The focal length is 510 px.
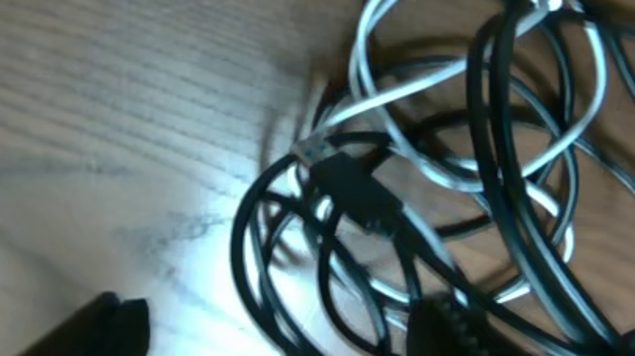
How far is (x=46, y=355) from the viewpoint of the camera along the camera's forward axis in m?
0.067

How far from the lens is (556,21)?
184mm

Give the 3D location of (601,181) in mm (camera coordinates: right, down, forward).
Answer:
(115, 1, 215)

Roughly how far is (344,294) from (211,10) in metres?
0.136

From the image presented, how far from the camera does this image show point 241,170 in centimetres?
20.9

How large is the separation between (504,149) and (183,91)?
0.400 feet

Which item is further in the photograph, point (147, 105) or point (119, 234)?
point (119, 234)

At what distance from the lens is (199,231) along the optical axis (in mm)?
221

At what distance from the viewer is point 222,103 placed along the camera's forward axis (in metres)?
0.197

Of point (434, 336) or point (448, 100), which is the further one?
point (448, 100)

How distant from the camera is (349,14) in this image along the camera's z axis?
7.27 inches

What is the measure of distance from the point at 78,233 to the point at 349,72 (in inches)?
5.43

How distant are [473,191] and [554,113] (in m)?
0.043

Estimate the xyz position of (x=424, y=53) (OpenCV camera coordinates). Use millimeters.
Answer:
(40, -47, 191)

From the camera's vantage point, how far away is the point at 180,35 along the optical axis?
18.5cm

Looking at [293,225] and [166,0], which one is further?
[293,225]

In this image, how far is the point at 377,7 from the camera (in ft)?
0.581

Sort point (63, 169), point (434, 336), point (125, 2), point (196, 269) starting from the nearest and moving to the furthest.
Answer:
point (434, 336) < point (125, 2) < point (63, 169) < point (196, 269)

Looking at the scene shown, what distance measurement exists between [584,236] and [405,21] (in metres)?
0.123

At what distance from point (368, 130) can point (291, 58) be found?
0.040m

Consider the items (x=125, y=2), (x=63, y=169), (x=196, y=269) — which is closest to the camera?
(x=125, y=2)

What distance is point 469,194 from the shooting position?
0.705ft

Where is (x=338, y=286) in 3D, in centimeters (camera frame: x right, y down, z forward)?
(0.9, 4.8, 23.4)
